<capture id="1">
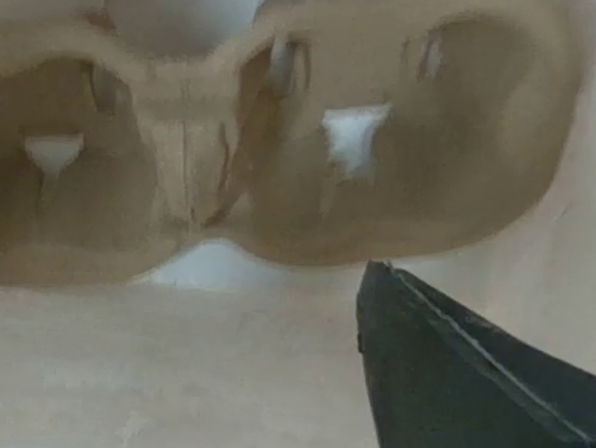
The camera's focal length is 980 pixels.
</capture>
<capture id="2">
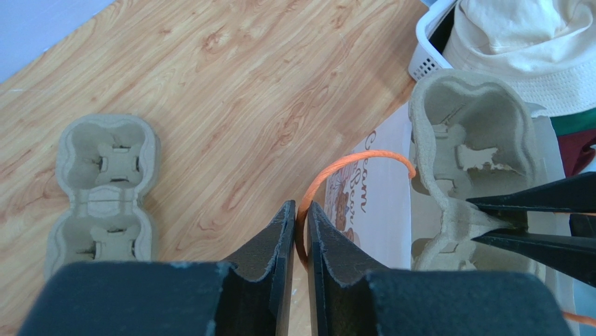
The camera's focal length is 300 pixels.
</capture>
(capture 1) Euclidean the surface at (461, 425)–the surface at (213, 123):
17.8 cm.
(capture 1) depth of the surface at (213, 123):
27.6 cm.
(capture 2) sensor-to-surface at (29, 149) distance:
39.7 cm.
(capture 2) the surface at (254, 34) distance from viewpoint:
50.5 cm.
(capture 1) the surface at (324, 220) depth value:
30.0 cm.
